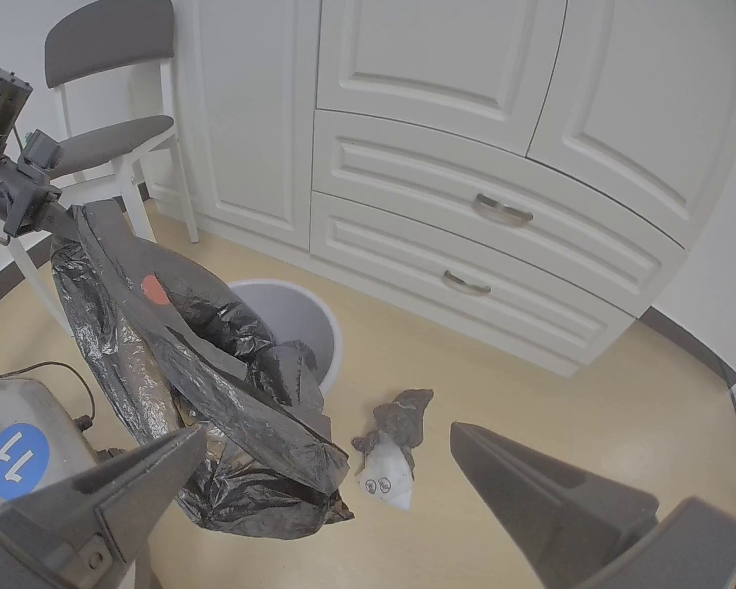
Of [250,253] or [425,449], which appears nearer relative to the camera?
[425,449]

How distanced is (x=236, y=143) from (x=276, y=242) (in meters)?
0.301

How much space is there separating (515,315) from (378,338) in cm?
33.1

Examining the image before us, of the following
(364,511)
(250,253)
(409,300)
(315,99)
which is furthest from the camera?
(250,253)

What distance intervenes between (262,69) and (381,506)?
878mm

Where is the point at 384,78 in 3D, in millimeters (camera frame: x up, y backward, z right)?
(378, -391, 43)

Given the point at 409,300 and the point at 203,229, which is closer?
the point at 409,300

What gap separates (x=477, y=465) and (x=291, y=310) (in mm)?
359

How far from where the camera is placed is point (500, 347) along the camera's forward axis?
2.208ft

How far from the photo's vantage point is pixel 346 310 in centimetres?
69.1

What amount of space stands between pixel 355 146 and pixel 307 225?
0.245m

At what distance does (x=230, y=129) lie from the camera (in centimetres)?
54.2

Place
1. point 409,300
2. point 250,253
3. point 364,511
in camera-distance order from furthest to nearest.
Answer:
point 250,253
point 409,300
point 364,511

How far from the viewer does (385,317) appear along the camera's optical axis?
0.696m

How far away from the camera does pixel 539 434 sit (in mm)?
523

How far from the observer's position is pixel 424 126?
0.427 meters

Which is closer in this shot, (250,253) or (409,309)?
(409,309)

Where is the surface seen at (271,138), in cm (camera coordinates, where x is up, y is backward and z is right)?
(36.6, -53.1, -21.4)

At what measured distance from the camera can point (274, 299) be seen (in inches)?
15.40

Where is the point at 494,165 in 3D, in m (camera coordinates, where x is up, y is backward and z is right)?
(0.221, -0.423, 0.228)

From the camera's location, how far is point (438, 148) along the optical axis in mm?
440

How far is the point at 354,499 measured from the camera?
15.01 inches

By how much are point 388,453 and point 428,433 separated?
0.448 ft
